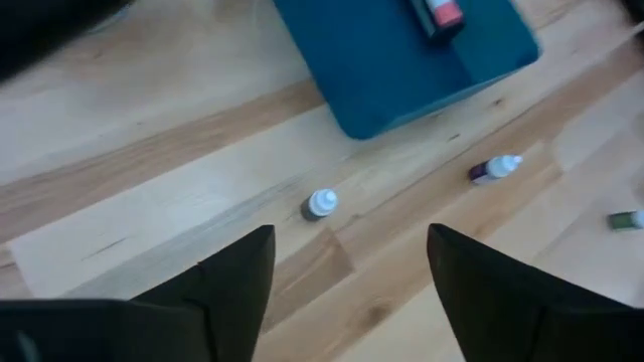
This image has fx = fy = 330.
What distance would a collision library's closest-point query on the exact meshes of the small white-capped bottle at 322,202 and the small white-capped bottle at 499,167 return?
0.153 m.
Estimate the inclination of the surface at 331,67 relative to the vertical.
5 deg.
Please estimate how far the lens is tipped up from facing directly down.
23 deg.
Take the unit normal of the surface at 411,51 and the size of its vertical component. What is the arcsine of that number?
89 deg.
